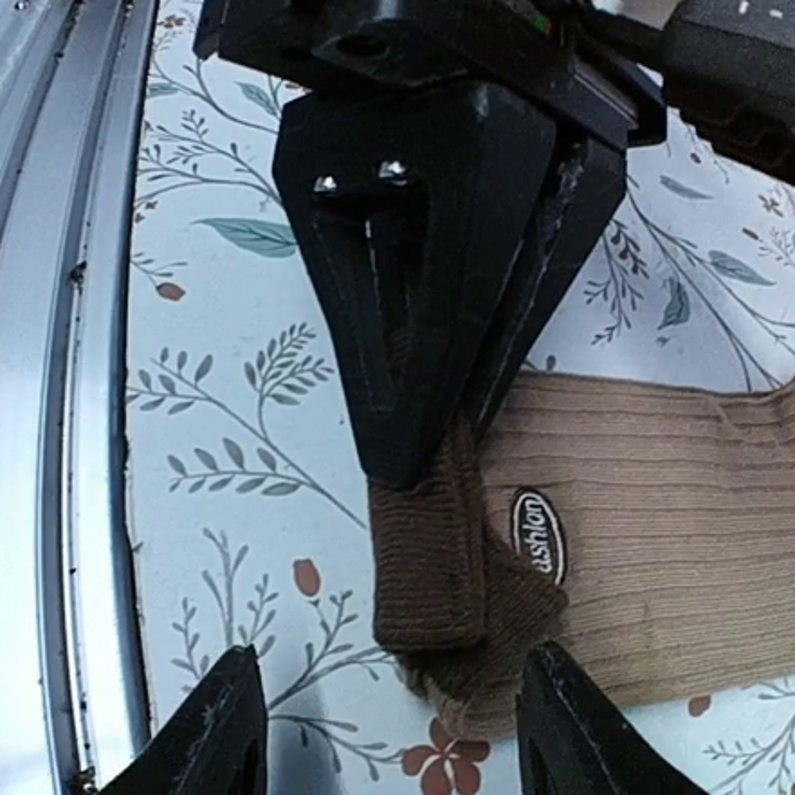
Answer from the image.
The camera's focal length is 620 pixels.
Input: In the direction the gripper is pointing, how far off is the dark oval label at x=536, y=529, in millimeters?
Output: 41 millimeters
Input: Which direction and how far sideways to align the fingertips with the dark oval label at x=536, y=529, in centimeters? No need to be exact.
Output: right 3 centimeters
